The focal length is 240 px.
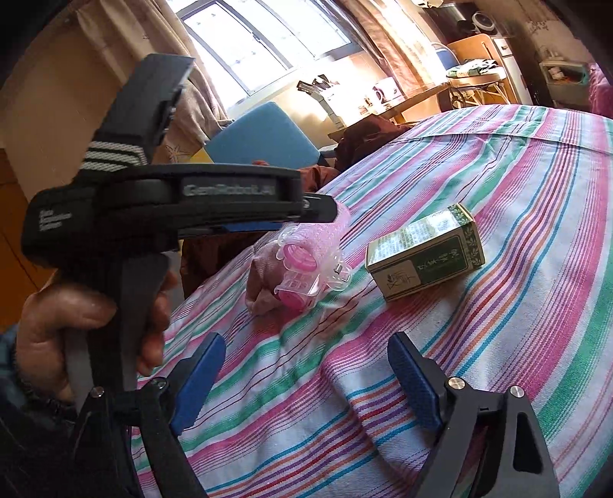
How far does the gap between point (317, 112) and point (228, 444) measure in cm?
140.6

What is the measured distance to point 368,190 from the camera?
0.309 meters

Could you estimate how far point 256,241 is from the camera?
0.442 m

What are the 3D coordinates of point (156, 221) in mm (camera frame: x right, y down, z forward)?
(-50, -16, 67)

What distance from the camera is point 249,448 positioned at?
0.388 feet

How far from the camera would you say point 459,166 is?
0.694 ft

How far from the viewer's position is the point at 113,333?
0.083 metres

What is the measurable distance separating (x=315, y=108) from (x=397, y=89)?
19.29 inches

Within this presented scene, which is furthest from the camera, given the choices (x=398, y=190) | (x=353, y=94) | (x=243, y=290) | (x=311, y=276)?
(x=353, y=94)

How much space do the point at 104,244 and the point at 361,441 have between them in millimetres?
137

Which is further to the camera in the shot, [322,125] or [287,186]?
[322,125]

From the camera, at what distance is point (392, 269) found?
133 mm

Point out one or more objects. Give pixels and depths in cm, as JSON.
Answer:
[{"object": "green box", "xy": [423, 254], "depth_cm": 12.2}]

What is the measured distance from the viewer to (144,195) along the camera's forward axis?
6.2 centimetres

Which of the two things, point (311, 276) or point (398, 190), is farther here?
point (398, 190)

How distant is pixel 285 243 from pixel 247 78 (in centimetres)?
139.6

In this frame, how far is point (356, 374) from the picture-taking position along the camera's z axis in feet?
0.391

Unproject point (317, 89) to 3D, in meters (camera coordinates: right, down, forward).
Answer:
(0.060, -0.897, 0.924)
